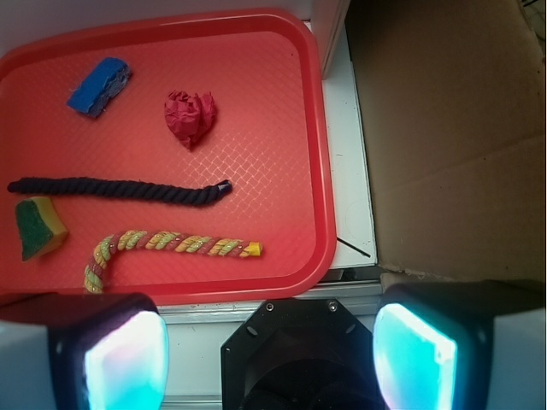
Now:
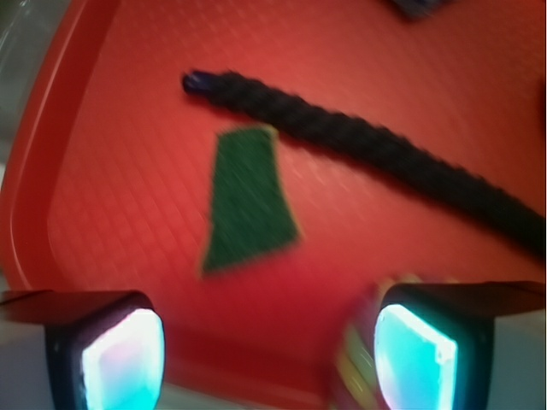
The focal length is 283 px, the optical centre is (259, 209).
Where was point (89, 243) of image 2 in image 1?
out of view
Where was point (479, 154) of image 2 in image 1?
[139, 167]
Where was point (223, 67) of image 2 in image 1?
[24, 173]
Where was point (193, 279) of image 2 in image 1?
[36, 269]
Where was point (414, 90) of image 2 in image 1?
[103, 151]
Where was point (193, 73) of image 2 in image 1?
[10, 183]
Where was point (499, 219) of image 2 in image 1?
[148, 195]
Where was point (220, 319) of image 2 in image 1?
[50, 282]
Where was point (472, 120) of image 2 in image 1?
[133, 153]
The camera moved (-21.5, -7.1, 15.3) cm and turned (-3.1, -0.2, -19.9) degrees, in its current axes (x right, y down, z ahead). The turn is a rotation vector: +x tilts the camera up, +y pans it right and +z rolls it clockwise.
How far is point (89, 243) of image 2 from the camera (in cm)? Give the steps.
Same point in image 1: out of view, so can't triangulate
Depth ≈ 14.0 cm
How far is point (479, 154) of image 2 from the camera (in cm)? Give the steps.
Same point in image 1: (139, 167)
Lens distortion: too large to triangulate
Depth ≈ 13.9 cm
